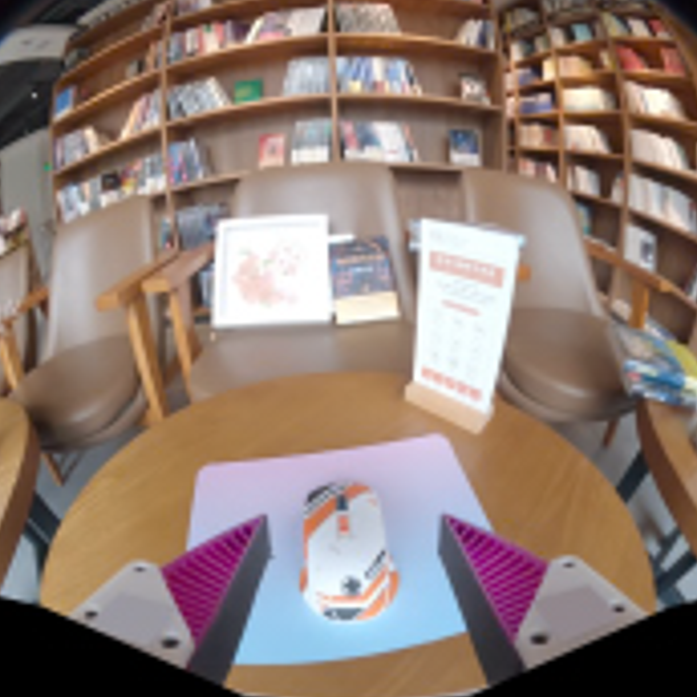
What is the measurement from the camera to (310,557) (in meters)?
0.213

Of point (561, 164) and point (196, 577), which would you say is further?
point (561, 164)

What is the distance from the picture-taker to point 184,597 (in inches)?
3.05

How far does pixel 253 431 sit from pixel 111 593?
320 mm

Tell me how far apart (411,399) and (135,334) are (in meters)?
0.604

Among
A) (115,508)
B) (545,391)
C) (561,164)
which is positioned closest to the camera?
(115,508)

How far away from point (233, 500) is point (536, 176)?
11.438 feet

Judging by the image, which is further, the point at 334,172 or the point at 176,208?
the point at 176,208

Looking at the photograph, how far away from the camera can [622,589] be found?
0.570ft

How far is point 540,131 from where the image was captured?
2.427m

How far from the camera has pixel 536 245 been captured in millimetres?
910

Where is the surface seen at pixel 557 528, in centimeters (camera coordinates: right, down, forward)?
(18.9, 15.7, 24.7)

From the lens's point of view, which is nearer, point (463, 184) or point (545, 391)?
point (545, 391)

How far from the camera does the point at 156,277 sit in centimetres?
64.2

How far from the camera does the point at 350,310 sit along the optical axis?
2.796 ft

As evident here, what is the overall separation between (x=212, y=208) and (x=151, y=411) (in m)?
1.280

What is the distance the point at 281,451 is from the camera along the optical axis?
35.4 cm

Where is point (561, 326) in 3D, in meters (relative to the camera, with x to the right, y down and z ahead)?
(0.566, -0.074, 0.828)

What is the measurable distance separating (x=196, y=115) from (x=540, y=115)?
269.0 centimetres

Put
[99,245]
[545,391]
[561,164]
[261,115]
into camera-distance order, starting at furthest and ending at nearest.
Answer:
1. [561,164]
2. [261,115]
3. [99,245]
4. [545,391]

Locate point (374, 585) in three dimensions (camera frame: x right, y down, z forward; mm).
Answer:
(17, 155, 196)

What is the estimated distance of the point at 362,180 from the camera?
923mm

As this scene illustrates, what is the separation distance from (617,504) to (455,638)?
22.1 centimetres
